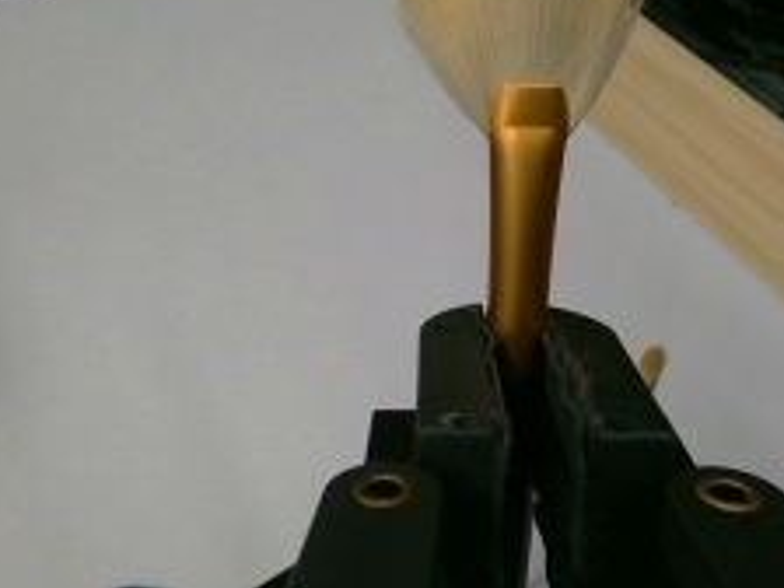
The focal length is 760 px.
Along its longest axis, how long is the gold ferrule at (530, 110), in inches? Use a full sentence. Based on the photo, the length of the gold ferrule at (530, 110) is estimated at 1.4 inches.
Estimate the distance between the camera and the gold ferrule at (530, 110). [inches] Use a full sentence. The gold ferrule at (530, 110) lies at roughly 3.4 inches from the camera.
